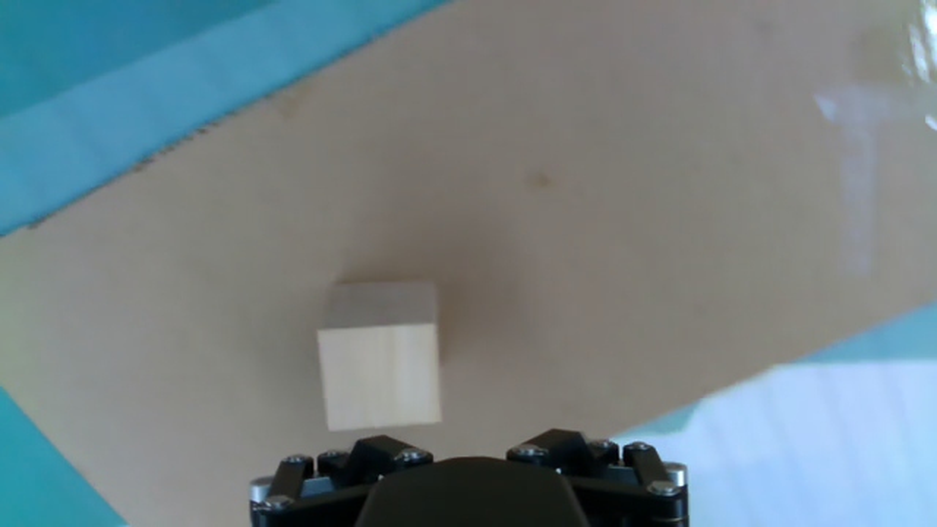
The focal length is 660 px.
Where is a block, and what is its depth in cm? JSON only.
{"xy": [378, 341], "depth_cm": 33.2}
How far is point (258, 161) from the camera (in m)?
0.358
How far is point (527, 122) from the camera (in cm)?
35.8
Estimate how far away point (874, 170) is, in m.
0.381
